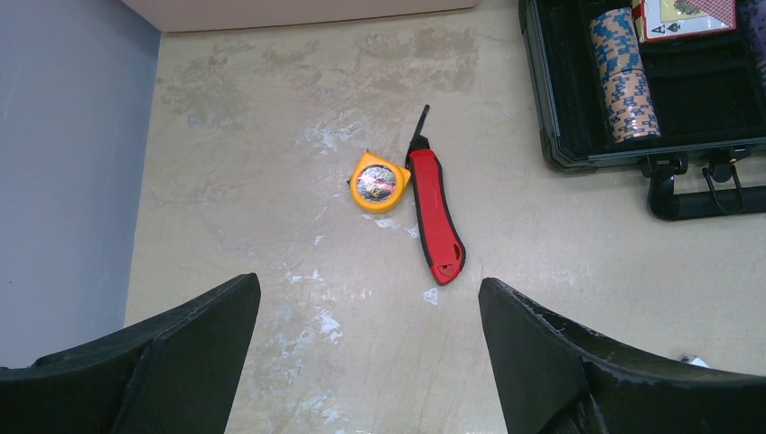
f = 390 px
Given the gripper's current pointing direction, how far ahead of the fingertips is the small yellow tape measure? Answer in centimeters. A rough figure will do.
Approx. 22 centimeters.

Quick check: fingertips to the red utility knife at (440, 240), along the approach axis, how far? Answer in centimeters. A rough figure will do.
Approx. 16 centimeters.

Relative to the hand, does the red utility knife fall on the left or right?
Right.

